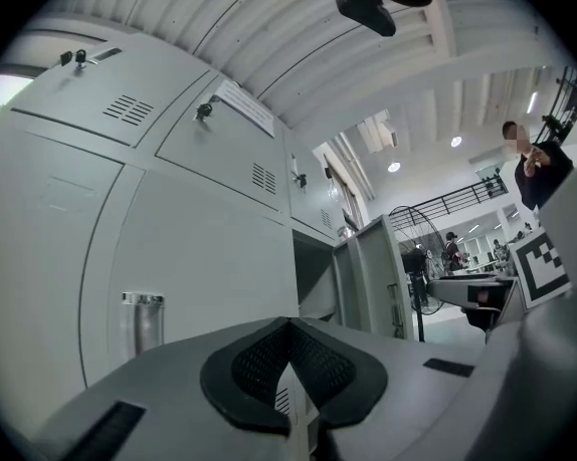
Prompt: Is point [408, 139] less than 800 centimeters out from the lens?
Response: yes

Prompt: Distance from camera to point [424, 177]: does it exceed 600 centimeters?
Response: no

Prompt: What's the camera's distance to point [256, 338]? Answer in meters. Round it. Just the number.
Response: 0.07

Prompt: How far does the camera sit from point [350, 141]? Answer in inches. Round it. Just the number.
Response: 156

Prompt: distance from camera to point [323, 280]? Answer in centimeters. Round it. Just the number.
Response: 55

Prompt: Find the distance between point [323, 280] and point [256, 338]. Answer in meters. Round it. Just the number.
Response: 0.52

